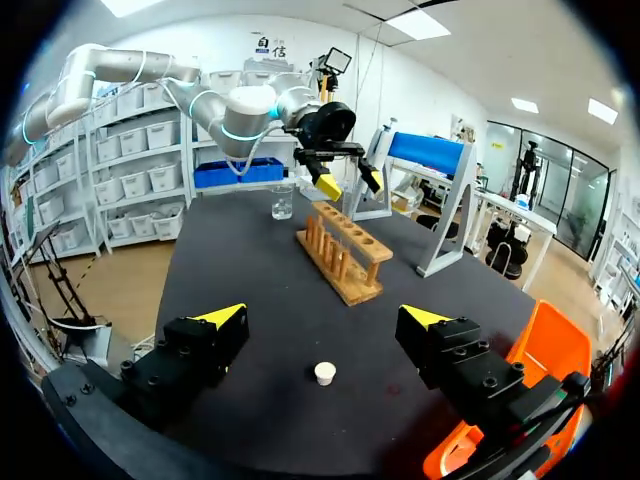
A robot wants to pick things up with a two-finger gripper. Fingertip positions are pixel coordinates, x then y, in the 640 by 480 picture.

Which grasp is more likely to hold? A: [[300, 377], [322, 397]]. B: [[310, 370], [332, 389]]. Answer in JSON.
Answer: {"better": "B", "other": "slips"}

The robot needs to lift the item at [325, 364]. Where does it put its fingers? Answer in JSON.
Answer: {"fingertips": [[305, 374], [342, 379]]}

